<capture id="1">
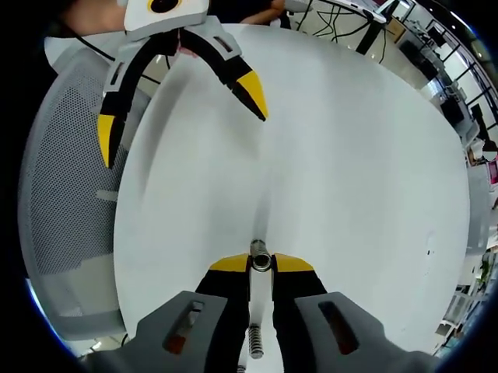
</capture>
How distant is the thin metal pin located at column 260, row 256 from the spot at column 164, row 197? About 13.4cm apart.
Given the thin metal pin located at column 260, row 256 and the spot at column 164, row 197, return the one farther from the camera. The spot at column 164, row 197, I'd say.
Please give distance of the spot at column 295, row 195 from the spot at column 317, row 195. Looks like 2.9cm.
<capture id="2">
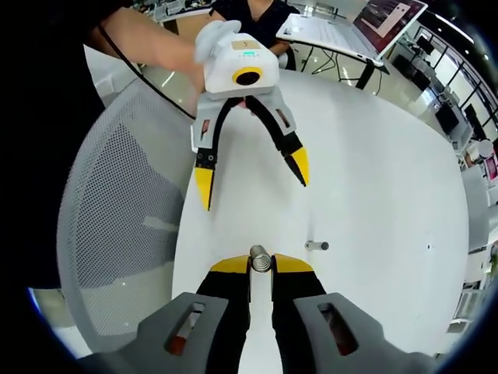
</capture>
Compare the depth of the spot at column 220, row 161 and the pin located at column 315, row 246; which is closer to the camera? Pretty sure it's the pin located at column 315, row 246.
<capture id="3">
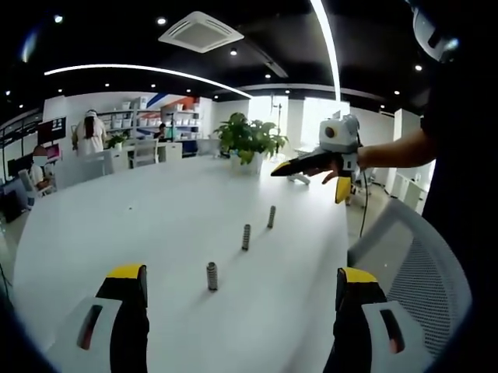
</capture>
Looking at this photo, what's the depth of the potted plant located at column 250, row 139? It's roughly 83.5cm from the lens.
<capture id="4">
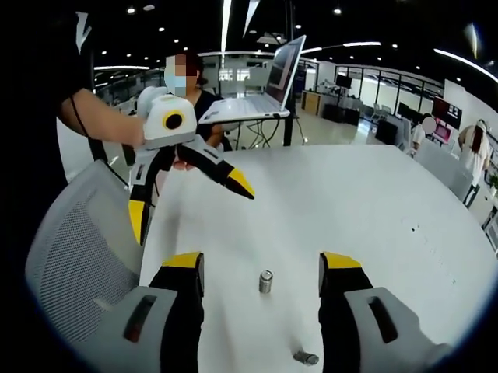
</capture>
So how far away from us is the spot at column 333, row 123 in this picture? 407.1cm from the camera.
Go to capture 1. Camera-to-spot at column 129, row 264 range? Looks like 15.5cm.
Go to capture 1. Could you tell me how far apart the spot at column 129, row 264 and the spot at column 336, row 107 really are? Straight line: 38.6cm.
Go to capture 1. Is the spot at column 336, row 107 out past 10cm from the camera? Yes
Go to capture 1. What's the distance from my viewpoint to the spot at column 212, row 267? It's 8.4cm away.
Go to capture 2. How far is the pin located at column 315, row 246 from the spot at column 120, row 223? Somewhere around 27.4cm.
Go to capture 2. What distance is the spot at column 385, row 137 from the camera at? Close to 32.9cm.
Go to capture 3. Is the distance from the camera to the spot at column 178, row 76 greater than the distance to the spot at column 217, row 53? Yes
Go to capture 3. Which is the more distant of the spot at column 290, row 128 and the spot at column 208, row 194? It would be the spot at column 290, row 128.
